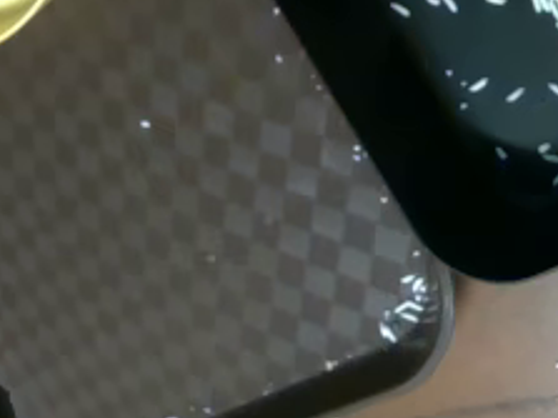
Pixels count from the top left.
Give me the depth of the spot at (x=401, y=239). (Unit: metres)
0.277 metres

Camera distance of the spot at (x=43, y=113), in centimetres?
34.8 centimetres

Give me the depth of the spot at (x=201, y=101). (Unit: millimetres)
302 millimetres

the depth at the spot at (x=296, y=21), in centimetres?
24.4 centimetres

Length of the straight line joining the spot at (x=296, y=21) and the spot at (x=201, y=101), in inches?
2.7 inches

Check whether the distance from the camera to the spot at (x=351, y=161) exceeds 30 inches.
Nope

